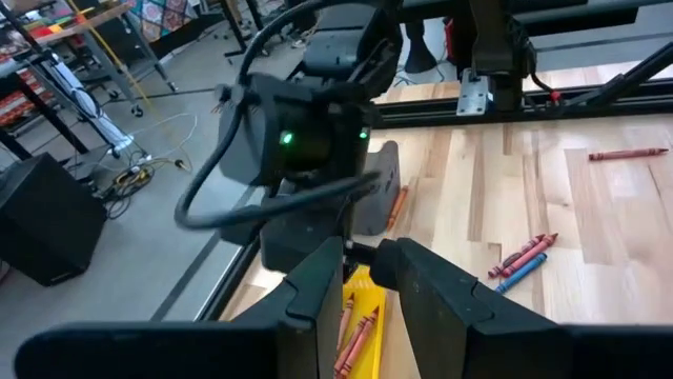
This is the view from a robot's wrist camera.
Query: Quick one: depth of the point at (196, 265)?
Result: 1.795 m
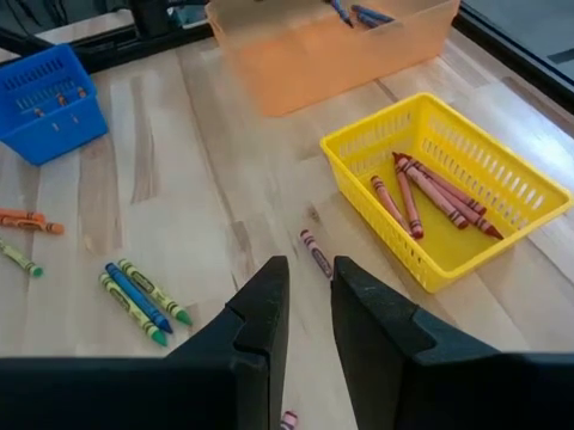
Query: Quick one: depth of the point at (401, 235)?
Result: 0.262 m
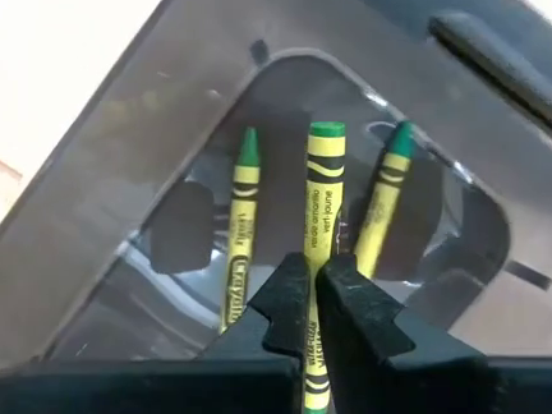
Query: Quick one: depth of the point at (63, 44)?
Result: 0.154 m
